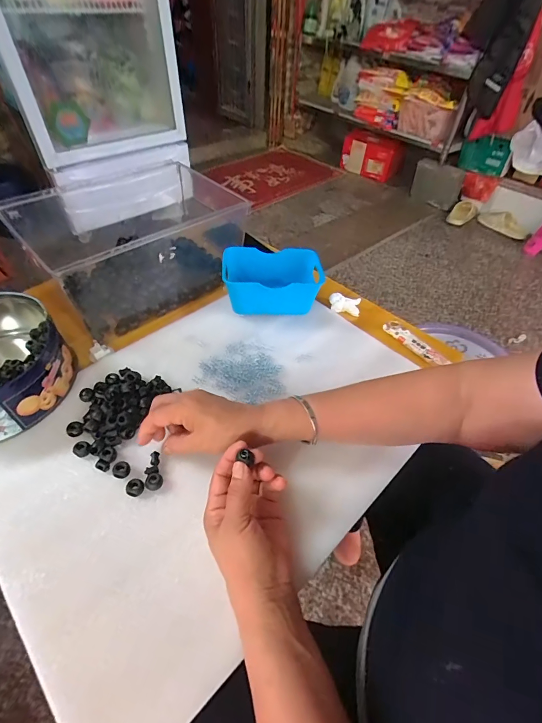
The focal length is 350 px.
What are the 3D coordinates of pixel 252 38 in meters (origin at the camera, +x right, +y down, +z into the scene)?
(-0.112, -1.963, 2.128)

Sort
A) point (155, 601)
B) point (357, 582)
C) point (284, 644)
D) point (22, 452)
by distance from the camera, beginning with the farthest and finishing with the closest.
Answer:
1. point (357, 582)
2. point (22, 452)
3. point (155, 601)
4. point (284, 644)

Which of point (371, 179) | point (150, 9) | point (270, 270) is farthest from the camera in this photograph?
point (371, 179)

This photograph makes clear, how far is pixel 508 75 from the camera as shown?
1530 mm

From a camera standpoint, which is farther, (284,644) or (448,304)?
(448,304)

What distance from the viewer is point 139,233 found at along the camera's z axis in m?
1.655

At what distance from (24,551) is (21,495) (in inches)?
2.39

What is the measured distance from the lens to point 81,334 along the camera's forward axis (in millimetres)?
530

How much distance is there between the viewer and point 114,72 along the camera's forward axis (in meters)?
1.378

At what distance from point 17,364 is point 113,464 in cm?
20.7

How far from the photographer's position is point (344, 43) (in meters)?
1.822

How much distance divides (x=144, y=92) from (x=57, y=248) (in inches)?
30.48

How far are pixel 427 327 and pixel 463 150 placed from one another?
1357 millimetres

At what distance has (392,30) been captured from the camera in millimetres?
1471

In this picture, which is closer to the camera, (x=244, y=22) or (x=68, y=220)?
(x=68, y=220)

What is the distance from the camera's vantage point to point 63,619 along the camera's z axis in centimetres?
28.7

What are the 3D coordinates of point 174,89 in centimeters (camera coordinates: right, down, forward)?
(-40.2, -113.7, 146.2)

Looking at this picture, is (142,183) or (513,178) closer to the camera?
(142,183)

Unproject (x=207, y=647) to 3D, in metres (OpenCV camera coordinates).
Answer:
(-0.053, 0.238, 0.292)

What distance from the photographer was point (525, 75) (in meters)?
1.579

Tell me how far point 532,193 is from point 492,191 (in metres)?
0.178

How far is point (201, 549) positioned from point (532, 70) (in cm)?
237.4

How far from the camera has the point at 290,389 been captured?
471 mm
